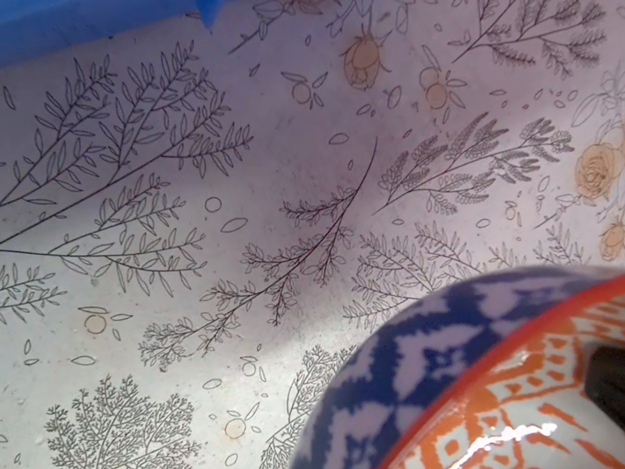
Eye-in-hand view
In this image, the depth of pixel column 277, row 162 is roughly 19 centimetres.
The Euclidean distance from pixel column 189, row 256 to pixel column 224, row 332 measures 3 centimetres.
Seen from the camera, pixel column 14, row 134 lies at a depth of 16 centimetres.
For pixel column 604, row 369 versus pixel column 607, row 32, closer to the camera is pixel column 604, row 369.
